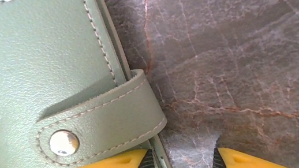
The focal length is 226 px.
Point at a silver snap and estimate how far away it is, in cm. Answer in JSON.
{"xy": [63, 142], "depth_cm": 8.6}
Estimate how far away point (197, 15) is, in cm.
7.4
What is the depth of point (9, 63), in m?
0.084
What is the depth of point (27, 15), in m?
0.079
